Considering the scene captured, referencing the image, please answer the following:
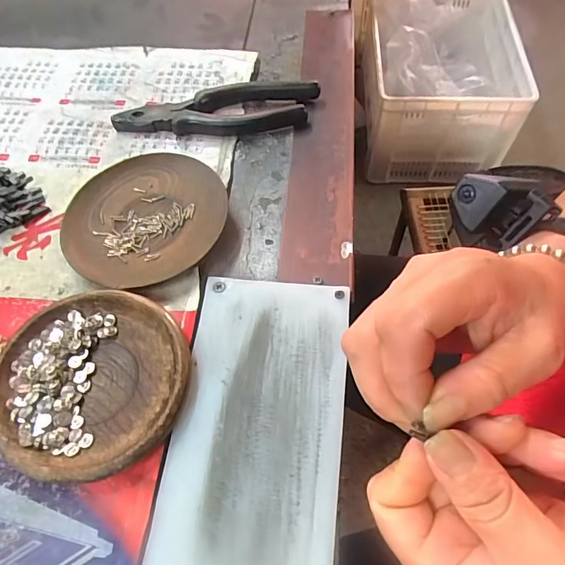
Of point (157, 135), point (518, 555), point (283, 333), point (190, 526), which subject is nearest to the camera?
point (518, 555)

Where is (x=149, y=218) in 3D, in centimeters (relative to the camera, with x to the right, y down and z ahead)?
(-9.8, -4.6, 32.3)

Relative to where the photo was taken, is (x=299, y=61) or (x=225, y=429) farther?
(x=299, y=61)

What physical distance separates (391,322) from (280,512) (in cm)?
12.3

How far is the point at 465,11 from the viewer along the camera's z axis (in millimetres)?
1254

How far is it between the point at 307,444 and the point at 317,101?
0.935ft

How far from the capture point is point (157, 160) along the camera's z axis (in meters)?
0.342

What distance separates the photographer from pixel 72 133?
383 mm

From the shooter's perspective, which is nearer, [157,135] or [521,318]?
[521,318]

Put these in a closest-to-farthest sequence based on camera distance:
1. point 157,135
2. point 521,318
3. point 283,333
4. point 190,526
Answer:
point 521,318 → point 190,526 → point 283,333 → point 157,135

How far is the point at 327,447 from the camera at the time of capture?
231mm

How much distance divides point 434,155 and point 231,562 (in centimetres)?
109.9

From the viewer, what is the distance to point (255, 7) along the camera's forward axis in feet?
1.545

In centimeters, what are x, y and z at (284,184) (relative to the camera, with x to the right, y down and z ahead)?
(0.2, -7.5, 34.0)

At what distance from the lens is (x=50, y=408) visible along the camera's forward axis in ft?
0.798

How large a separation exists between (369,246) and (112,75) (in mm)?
836

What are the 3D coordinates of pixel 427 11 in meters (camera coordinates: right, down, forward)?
(0.368, -0.685, 1.147)

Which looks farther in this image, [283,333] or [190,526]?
[283,333]

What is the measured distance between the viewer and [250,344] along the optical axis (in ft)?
0.866

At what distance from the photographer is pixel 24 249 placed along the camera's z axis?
1.062ft

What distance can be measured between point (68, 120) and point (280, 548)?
378 millimetres

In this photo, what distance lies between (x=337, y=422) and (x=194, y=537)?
3.67 inches

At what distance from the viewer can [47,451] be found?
23.3 centimetres
